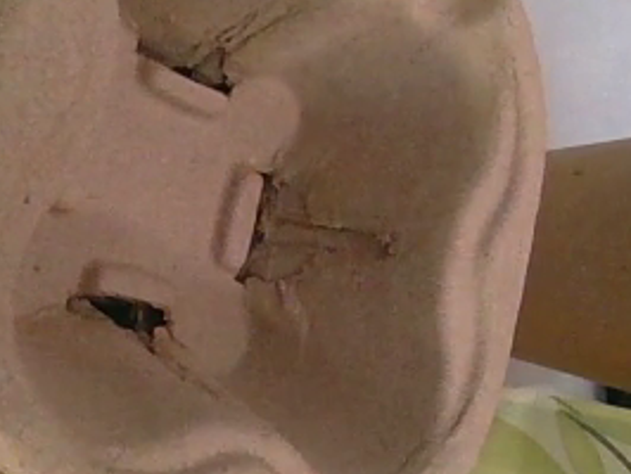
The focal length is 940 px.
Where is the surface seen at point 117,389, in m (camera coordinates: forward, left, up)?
(0.129, 0.028, -0.022)

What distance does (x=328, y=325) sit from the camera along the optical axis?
17.1 cm

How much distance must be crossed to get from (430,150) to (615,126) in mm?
217

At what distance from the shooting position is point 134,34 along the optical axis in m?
0.158

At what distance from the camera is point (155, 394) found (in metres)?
0.132

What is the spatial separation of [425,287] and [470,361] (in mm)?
14

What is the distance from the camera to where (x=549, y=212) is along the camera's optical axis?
0.267 meters

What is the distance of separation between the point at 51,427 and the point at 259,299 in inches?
2.98

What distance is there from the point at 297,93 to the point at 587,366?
4.95 inches

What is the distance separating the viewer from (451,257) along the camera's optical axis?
16.0cm

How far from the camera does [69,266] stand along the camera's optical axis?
15.2cm

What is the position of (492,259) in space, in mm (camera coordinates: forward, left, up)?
(163, -29, -4)

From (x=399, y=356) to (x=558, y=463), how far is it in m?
0.077

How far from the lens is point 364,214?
17.1 centimetres

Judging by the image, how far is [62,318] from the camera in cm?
14.9

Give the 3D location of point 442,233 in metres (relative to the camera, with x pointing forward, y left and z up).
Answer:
(0.162, -0.021, 0.001)

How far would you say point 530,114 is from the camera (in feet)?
0.556

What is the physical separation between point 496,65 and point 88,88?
83 millimetres
